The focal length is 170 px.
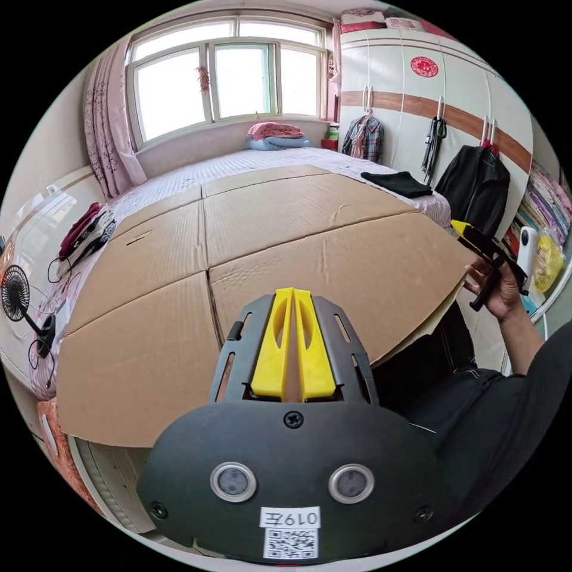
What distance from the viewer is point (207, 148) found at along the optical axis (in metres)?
1.708

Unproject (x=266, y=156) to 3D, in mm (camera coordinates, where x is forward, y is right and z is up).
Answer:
(1389, -238, 1370)

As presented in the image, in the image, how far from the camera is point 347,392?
6.1 centimetres

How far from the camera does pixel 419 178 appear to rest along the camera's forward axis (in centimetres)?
147.3

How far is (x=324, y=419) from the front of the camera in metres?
0.046

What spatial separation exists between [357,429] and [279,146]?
251.7 cm

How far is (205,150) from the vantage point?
67.55 inches

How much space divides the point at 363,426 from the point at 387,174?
1375 millimetres

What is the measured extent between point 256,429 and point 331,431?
0.080 ft

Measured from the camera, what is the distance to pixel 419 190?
30.43 inches

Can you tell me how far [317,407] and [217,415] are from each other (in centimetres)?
3.6

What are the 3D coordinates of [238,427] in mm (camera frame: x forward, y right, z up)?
(43, -17, -45)

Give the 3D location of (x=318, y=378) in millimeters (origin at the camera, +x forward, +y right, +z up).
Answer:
(68, 13, -39)

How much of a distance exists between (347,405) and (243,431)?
3.7cm

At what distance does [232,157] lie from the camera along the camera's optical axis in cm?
153.9

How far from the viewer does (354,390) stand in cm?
6.1

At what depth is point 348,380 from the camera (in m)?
0.066

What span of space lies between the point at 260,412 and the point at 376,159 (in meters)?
2.826
